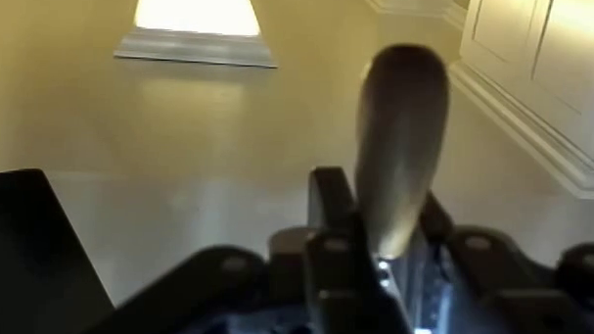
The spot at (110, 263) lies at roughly 120 cm from the camera.
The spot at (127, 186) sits 147 cm from the camera.
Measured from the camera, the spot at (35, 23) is 260 cm away.
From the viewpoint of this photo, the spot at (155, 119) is 185 cm away.
